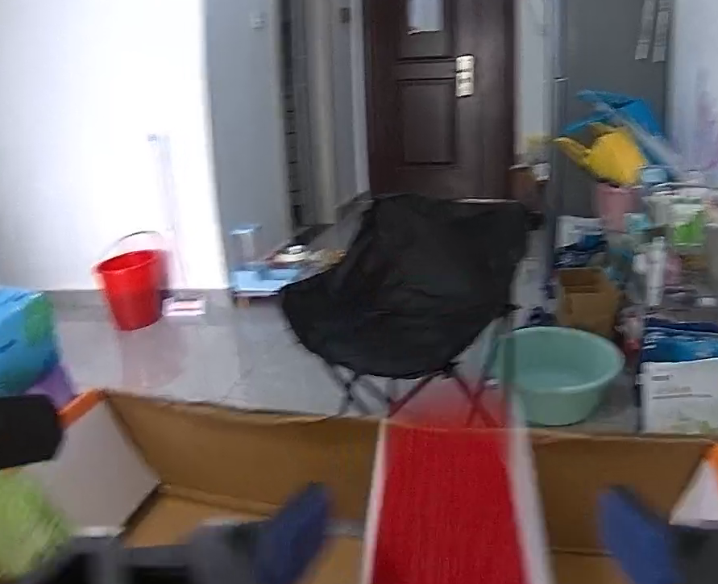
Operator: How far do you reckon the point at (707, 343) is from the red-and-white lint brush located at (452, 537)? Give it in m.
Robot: 1.61 meters.
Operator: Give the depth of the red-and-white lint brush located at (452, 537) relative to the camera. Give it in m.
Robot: 0.11 meters.
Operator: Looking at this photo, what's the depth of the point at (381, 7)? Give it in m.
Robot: 4.14 meters.
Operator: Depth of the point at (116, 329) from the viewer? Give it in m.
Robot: 2.71 meters.
